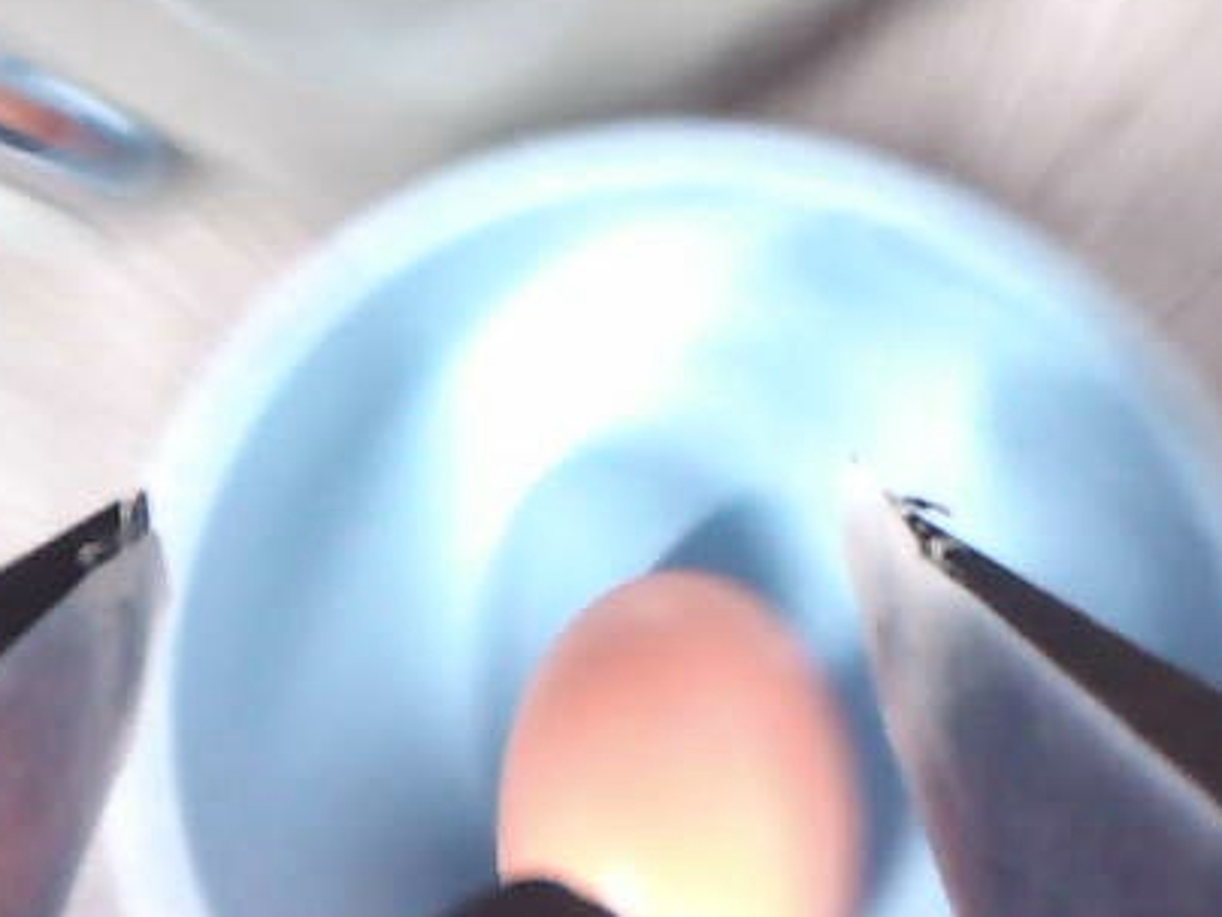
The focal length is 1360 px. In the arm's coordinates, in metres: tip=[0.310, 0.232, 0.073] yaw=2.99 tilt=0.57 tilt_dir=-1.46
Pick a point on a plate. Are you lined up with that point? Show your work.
Plate: at (431, 452)
Going straight down, the gripper lands at: (570, 526)
Error right in the picture: about -0.017 m
Error up in the picture: about 0.010 m
Picture right, in the arm's axes = (cos(yaw), sin(yaw)) = (cos(2.99), sin(2.99)) = (-0.989, 0.151)
Picture up, in the arm's axes = (-sin(yaw), cos(yaw)) = (-0.151, -0.989)
Move = error right * picture right + error up * picture up = -0.017 * (-0.989, 0.151) + 0.010 * (-0.151, -0.989) = (0.015, -0.012) m
Goal = tip + move = (0.310, 0.232) + (0.015, -0.012) = (0.325, 0.220) m
Distance to move = sqrt(0.015^2 + (-0.012)^2) = 0.019 m
Lined up (within 0.02 m)? 0.019 < 0.02, so yes
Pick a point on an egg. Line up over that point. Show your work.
Egg: at (691, 770)
Going straight down, the gripper lands at: (570, 526)
Error right in the picture: about 0.016 m
Error up in the picture: about -0.026 m
Picture right, in the arm's axes = (cos(yaw), sin(yaw)) = (cos(2.99), sin(2.99)) = (-0.989, 0.151)
Picture up, in the arm's axes = (-sin(yaw), cos(yaw)) = (-0.151, -0.989)
Move = error right * picture right + error up * picture up = 0.016 * (-0.989, 0.151) + (-0.026) * (-0.151, -0.989) = (-0.012, 0.028) m
Goal = tip + move = (0.310, 0.232) + (-0.012, 0.028) = (0.298, 0.260) m
Distance to move = sqrt((-0.012)^2 + 0.028^2) = 0.030 m
Lined up before the move (within 0.02 m)? 0.030 >= 0.02, so no
